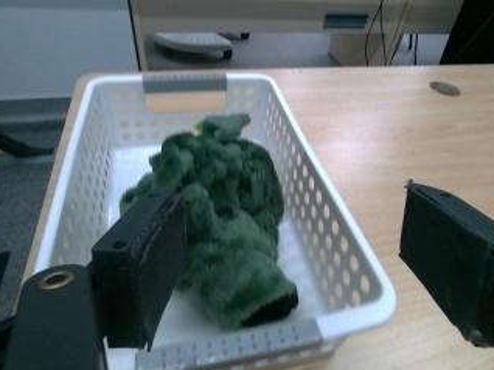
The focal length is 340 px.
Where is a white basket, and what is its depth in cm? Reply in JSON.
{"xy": [328, 261], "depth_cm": 23.0}
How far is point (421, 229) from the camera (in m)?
0.090
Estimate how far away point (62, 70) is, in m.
1.317
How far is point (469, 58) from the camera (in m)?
1.322
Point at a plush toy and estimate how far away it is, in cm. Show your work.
Position in the image: (219, 165)
Edge pixels: (171, 137), (267, 321)
Size in the image = sqrt((267 - 171)^2 + (321 - 137)^2) = 208 px
Actual size: about 13.7 cm
Distance from the camera = focal length * actual size / size in the image = 340 * 13.7 / 208 = 22.4 cm
